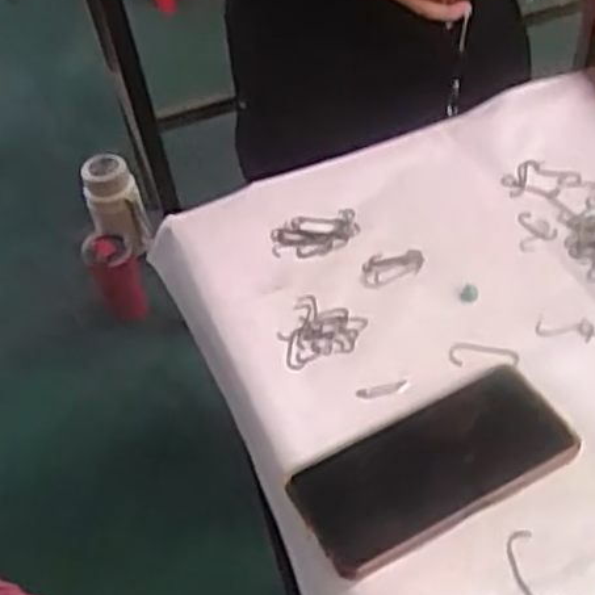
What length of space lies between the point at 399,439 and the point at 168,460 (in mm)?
1053

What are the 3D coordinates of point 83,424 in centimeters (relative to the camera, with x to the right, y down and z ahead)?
(-38.7, 23.1, 165.1)

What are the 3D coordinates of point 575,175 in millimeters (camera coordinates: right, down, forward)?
(218, -96, 707)

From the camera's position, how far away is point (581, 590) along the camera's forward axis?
1.570ft

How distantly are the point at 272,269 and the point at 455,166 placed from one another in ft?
0.585

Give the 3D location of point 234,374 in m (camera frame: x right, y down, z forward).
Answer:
(-0.042, 0.052, 0.611)

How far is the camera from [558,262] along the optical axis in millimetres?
652

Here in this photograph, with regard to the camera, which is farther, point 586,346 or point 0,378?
point 0,378

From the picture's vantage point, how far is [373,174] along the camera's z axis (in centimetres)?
73.2

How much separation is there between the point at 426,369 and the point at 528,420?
0.079 meters

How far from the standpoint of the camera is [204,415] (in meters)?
1.558

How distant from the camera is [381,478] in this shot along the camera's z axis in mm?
528

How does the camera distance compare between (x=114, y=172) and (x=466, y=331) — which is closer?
(x=466, y=331)

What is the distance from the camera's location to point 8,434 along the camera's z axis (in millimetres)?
1697

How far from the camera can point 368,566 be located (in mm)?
494

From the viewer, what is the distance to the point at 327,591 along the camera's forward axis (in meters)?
0.508

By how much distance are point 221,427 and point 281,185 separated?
861 mm

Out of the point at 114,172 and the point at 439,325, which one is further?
the point at 114,172

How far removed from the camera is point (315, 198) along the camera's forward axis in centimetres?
71.4

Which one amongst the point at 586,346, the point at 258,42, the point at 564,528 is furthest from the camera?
the point at 258,42

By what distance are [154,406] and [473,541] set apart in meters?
1.153

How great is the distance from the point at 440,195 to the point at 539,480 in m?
0.265

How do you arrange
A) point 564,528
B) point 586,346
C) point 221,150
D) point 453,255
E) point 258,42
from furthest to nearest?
point 221,150 > point 258,42 > point 453,255 > point 586,346 > point 564,528
